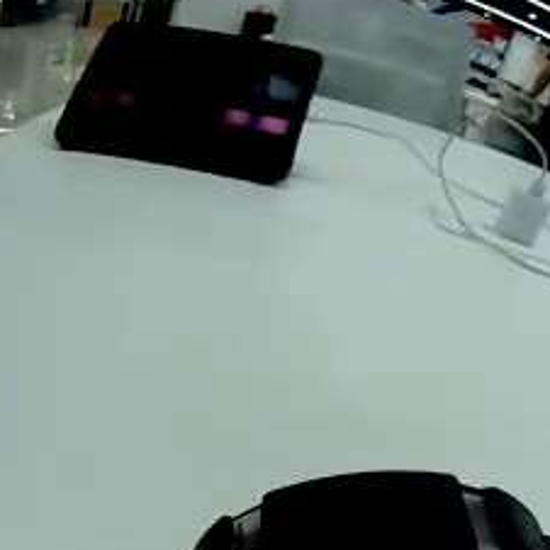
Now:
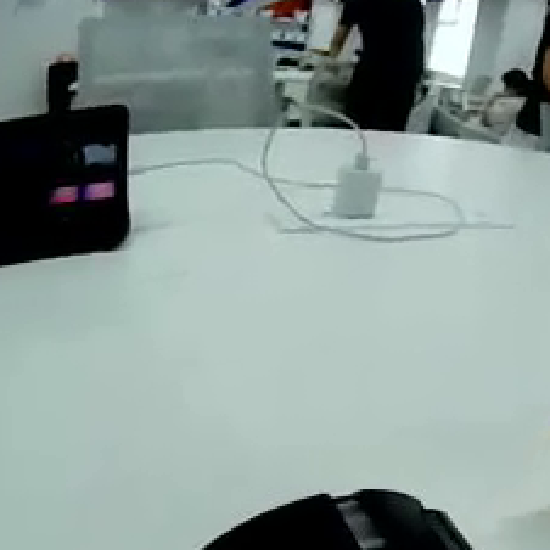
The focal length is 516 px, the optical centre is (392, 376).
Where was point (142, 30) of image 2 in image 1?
[346, 7]
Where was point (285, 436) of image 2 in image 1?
[388, 419]
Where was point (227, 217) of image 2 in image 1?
[389, 198]
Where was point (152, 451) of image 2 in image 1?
[244, 382]
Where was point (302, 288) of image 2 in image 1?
[446, 287]
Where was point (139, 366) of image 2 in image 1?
[261, 299]
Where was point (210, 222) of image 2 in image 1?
[371, 196]
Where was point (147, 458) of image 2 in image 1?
[237, 387]
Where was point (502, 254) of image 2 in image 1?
out of view
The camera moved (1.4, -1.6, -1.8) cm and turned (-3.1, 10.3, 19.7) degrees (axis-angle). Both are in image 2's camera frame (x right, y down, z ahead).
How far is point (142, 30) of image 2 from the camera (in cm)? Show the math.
Match in image 1: (346, 7)
Lens distortion: too large to triangulate
Estimated depth: about 79.7 cm
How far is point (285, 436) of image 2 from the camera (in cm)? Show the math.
Match in image 1: (388, 419)
Lens distortion: small
Corrected for the turn = (388, 419) rotated by (3.1, -10.3, -19.7) degrees = (306, 407)
Parallax in y = 407 - 436 = -29 px
Pixels from centre = 407 - 376 = 31 px
Depth = (focal length * move down - pixels from centre * move ahead) / parallax = (516 * (-1.6) - 31 * (-1.8)) / (-29) = (-825.6 - (-55.8)) / (-29) = -769.8 / (-29) = 26.5 cm
